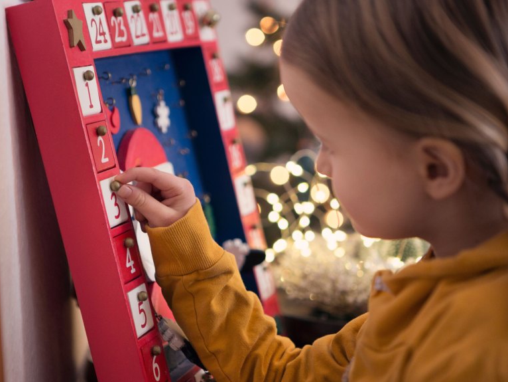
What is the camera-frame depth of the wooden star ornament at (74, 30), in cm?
68.0
